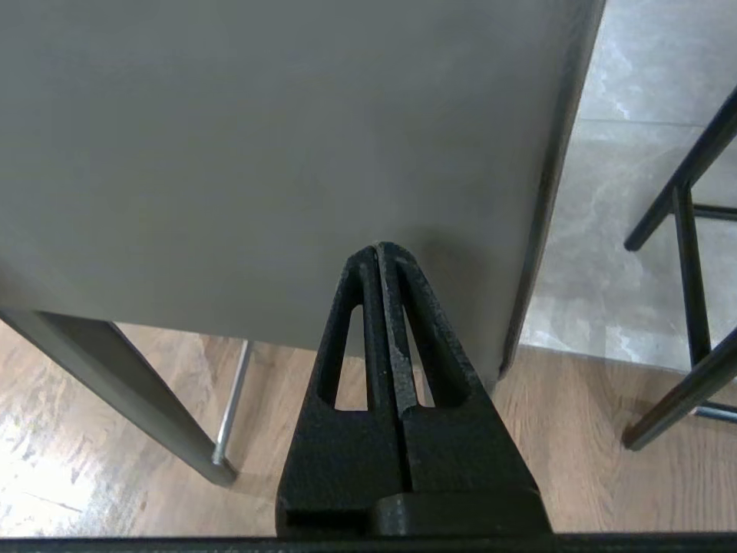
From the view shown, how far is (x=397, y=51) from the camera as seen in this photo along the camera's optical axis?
13.6 centimetres

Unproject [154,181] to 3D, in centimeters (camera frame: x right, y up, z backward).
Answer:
(-8.5, 3.7, -19.0)

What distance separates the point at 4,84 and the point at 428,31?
0.481ft

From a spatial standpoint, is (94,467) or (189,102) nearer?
(189,102)

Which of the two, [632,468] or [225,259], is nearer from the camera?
[225,259]

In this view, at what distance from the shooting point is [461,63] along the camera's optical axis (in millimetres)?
136

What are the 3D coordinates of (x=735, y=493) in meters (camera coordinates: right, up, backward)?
(0.490, -0.291, -0.691)

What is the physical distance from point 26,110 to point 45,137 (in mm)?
12

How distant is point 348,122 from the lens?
6.13 inches

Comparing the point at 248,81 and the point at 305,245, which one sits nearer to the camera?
the point at 248,81

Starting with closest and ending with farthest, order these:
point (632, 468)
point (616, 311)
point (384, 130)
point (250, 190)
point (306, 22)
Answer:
point (306, 22)
point (384, 130)
point (250, 190)
point (632, 468)
point (616, 311)

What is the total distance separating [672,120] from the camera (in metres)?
1.125

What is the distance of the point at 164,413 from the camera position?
0.545 metres

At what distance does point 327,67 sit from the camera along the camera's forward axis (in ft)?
0.465

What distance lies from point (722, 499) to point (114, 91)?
0.848m

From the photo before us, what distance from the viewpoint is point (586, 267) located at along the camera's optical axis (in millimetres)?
926

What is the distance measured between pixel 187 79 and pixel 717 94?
4.446 feet

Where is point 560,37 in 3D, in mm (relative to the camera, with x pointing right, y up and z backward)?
(49, 61, -129)

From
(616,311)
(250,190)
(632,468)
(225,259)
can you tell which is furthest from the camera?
(616,311)

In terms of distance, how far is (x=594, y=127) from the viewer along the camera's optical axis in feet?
3.747

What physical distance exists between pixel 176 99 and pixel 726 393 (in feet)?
2.900

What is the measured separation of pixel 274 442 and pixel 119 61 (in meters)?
0.733

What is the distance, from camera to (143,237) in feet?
0.727
